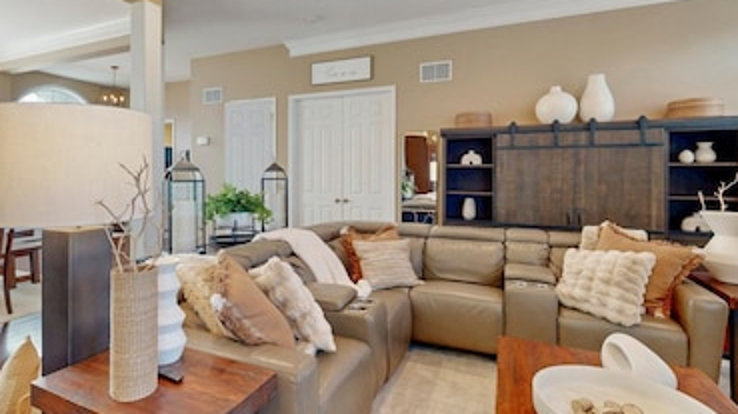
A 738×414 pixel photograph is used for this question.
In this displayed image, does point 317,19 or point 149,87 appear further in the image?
point 317,19

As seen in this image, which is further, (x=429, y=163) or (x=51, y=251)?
(x=429, y=163)

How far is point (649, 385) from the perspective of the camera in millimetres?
1710

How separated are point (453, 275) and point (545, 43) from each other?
2693 millimetres

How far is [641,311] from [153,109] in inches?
140

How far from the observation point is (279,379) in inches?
59.9

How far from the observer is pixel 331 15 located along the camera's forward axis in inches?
178

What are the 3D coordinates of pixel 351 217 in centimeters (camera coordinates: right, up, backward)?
(-30, -10, -547)

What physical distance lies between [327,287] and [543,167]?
2.74 meters

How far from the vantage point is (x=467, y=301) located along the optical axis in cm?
307

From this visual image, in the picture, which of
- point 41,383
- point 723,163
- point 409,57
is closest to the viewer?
point 41,383

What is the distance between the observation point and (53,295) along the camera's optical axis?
1.36 m

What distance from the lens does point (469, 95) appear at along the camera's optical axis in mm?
4849

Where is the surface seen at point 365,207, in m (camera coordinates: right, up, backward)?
(-0.12, 0.03, -5.38)

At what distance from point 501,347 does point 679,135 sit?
3.37 metres

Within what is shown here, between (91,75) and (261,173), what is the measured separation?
12.8 feet

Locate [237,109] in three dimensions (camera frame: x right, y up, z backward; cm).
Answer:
(-194, 141, -583)

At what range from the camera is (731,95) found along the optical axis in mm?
4183

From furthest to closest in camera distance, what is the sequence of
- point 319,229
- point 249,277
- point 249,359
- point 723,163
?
point 723,163 > point 319,229 > point 249,277 > point 249,359

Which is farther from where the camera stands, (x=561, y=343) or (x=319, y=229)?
(x=319, y=229)

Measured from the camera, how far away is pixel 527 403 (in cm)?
171

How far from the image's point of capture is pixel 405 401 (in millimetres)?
2541

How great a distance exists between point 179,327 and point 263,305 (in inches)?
15.3
